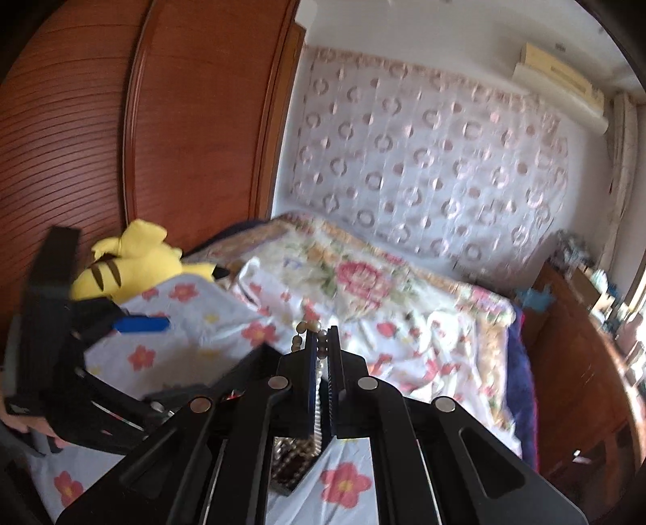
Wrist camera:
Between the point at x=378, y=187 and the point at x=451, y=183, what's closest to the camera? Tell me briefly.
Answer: The point at x=451, y=183 is closer.
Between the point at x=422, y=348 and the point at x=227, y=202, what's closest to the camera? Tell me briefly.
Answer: The point at x=422, y=348 is closer.
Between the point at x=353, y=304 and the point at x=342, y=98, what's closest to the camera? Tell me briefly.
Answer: The point at x=353, y=304 is closer.
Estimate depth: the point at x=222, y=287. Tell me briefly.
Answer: It's roughly 728 mm from the lens.
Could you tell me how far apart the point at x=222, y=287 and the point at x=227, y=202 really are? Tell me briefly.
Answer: The distance is about 550 mm.
